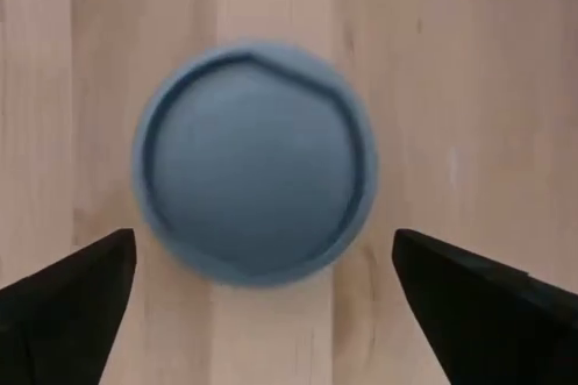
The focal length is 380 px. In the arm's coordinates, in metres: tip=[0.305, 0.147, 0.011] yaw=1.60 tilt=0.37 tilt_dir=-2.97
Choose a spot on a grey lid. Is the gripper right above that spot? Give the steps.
Grey lid: pixel (256, 152)
Going straight down, the gripper lands at: (271, 241)
Error right in the picture ~ -0.004 m
Error up in the picture ~ 0.025 m
Picture right, in the arm's axes = (cos(yaw), sin(yaw)) = (cos(1.60), sin(1.60)) = (-0.029, 1.000)
Picture up, in the arm's axes = (-sin(yaw), cos(yaw)) = (-1.000, -0.029)
Move = error right * picture right + error up * picture up = -0.004 * (-0.029, 1.000) + 0.025 * (-1.000, -0.029) = (-0.025, -0.005) m
Target = tip + move = (0.305, 0.147) + (-0.025, -0.005) = (0.280, 0.142) m
Length of the move = sqrt((-0.025)**2 + (-0.005)**2) = 0.025 m
Lined up (within 0.02 m)? 0.025 >= 0.02, so no
